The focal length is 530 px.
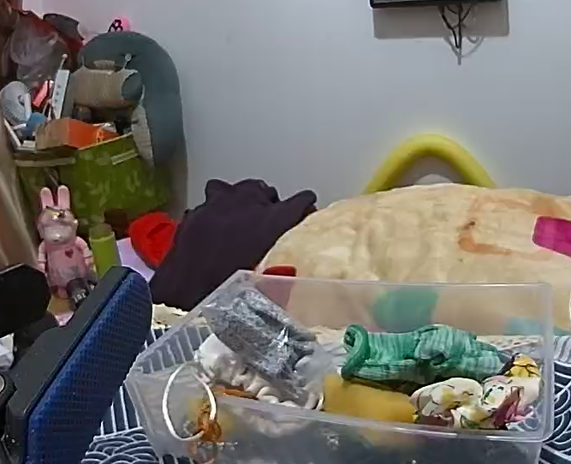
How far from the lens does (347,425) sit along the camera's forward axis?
0.261 metres

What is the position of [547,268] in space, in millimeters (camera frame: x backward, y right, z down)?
(-683, 363, 62)

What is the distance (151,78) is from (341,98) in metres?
0.678

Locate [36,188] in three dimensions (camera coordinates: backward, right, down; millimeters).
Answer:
(-1732, -885, -118)

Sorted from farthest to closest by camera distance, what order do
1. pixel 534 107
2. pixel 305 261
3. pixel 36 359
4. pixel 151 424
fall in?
1. pixel 534 107
2. pixel 305 261
3. pixel 151 424
4. pixel 36 359

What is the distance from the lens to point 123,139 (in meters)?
1.745

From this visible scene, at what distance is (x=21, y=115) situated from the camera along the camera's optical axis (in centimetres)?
181.2

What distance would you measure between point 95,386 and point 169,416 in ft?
0.807

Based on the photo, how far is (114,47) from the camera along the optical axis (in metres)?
1.827

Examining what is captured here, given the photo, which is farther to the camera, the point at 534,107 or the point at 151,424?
the point at 534,107

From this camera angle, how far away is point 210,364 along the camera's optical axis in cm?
33.7

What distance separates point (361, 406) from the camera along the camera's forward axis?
0.956 feet

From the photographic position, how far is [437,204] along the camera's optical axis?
867 mm

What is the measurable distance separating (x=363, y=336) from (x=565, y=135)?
1371mm

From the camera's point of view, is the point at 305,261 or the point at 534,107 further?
the point at 534,107

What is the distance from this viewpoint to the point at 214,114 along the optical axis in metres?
1.872

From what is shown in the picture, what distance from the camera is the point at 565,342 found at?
14.67 inches

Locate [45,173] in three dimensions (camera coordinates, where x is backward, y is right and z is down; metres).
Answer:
(-1.668, -0.818, -0.166)

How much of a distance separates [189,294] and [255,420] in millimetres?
602

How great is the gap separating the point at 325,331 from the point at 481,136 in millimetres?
1267

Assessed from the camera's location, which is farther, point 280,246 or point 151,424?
point 280,246

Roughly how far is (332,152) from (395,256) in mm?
1003

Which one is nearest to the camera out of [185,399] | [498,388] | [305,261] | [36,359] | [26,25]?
[36,359]
